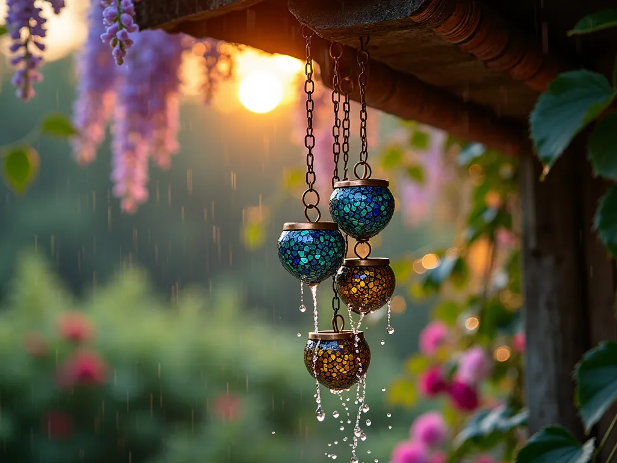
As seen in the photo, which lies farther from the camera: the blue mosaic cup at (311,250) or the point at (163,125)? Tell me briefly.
The point at (163,125).

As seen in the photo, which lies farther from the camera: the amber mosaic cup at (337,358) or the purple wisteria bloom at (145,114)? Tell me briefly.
The purple wisteria bloom.

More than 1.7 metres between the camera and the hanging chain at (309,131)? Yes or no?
No.

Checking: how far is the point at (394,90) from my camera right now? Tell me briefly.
That's 1.44 metres.

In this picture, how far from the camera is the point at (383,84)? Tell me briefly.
1.41 metres or so.

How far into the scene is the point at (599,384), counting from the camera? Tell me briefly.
Depth: 1.30 metres.

